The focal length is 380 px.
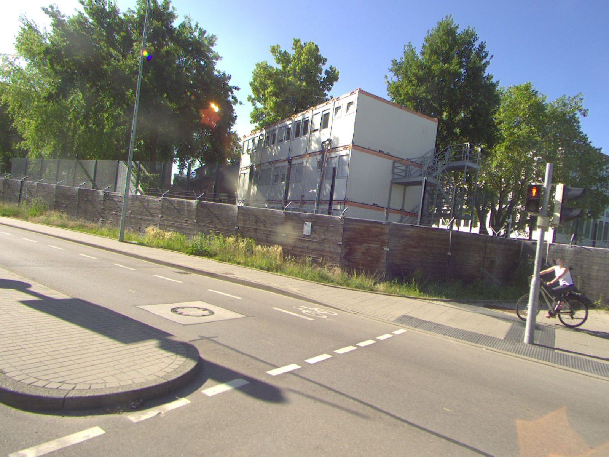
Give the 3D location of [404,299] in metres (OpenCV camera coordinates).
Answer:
(2.75, 1.87, 10.13)

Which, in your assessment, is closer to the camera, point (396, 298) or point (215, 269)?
point (396, 298)

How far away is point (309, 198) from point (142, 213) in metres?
9.06

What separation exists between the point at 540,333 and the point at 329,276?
595 centimetres

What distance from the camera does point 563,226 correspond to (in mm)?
7015

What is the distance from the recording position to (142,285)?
8.24m

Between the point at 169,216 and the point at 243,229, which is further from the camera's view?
the point at 169,216

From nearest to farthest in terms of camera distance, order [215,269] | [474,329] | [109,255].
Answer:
1. [474,329]
2. [215,269]
3. [109,255]

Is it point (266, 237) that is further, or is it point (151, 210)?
point (151, 210)

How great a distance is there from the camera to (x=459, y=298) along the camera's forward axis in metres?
11.0

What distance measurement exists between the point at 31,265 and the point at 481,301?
11.9 m

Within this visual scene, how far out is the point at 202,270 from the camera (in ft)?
36.8

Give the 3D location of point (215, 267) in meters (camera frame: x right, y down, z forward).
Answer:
(-2.75, 1.18, 11.95)

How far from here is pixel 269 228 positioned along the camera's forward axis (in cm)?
1422

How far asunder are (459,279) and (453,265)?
54 centimetres

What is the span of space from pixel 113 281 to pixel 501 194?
145 ft

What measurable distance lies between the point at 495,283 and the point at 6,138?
238 feet

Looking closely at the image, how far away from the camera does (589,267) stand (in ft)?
43.1

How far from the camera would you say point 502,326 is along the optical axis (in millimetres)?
8233

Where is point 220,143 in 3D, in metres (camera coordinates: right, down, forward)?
(-6.31, -6.19, 28.99)

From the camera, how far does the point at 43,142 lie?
47.0 metres

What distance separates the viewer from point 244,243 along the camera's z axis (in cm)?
1474

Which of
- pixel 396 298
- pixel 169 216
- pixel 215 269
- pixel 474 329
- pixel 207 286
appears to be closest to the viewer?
pixel 474 329
